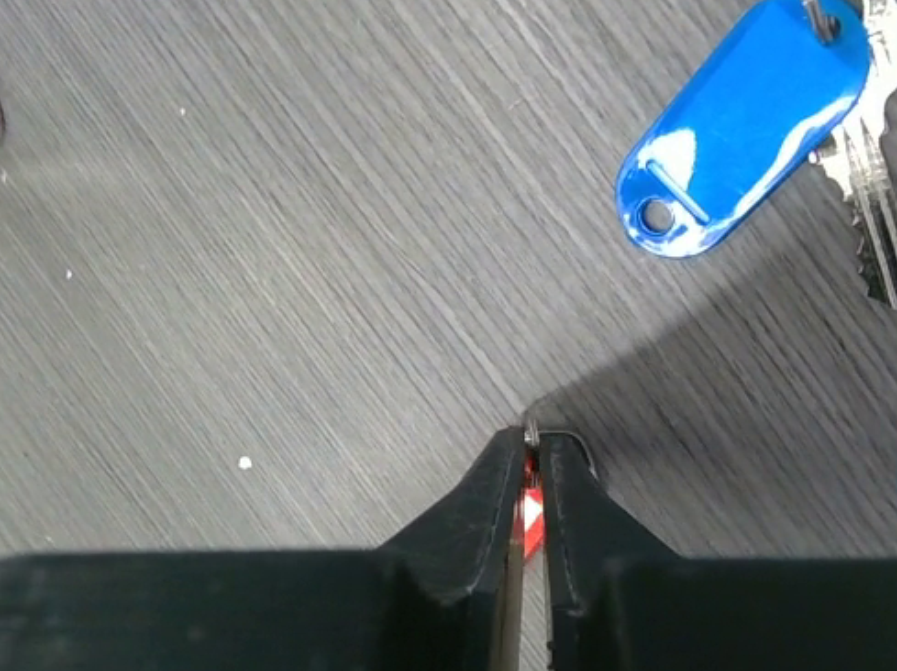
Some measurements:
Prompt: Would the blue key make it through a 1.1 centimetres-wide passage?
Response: no

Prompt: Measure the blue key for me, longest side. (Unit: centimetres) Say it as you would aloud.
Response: five centimetres

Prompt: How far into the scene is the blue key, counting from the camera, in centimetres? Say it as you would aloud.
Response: eleven centimetres

